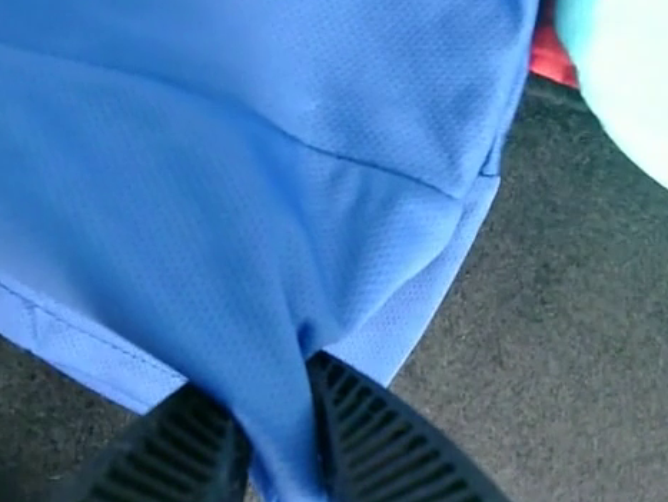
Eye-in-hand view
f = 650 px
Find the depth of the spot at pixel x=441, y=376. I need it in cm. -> ~20.4 cm
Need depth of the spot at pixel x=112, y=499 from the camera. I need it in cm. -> ~8.6 cm
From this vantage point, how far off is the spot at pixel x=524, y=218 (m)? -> ~0.198 m
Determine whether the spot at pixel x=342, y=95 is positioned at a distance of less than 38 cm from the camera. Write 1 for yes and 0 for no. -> 1
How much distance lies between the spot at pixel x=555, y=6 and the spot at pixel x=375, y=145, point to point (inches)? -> ~2.1 in
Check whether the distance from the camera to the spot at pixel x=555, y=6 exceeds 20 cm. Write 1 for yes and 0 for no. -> 0
